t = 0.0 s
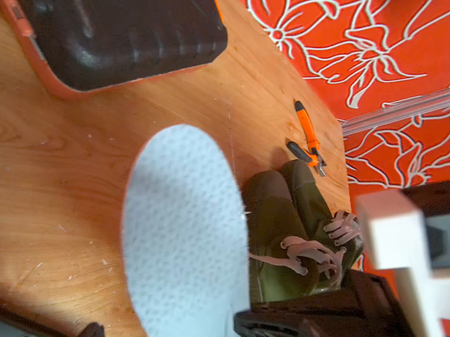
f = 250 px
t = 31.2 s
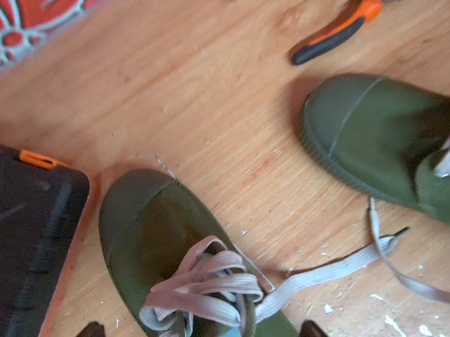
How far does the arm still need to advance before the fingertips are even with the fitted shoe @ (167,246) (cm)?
9.2

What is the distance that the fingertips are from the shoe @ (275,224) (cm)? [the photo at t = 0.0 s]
23.7

